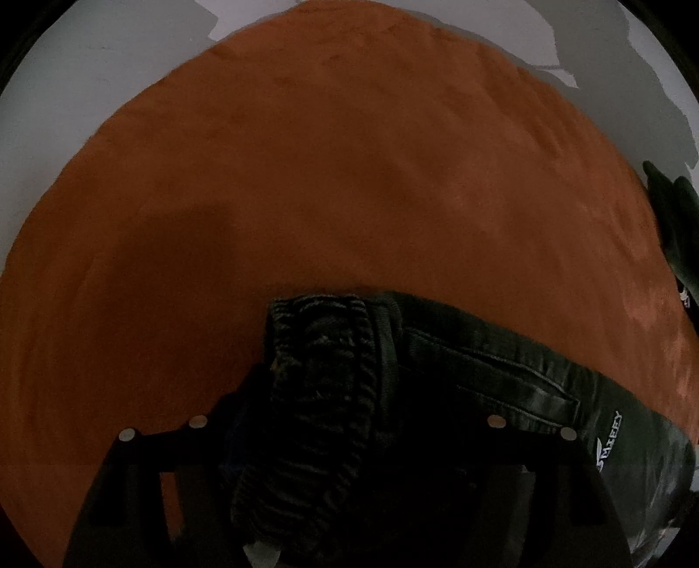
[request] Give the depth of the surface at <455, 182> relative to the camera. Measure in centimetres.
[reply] 14.4 centimetres
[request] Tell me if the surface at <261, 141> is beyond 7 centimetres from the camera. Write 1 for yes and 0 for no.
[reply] 1
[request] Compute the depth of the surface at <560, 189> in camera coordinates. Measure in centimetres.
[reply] 15.7 centimetres
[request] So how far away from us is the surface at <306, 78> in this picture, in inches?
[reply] 6.8 inches
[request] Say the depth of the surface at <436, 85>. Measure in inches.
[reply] 7.2 inches
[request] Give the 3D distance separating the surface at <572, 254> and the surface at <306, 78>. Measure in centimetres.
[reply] 25.2 centimetres
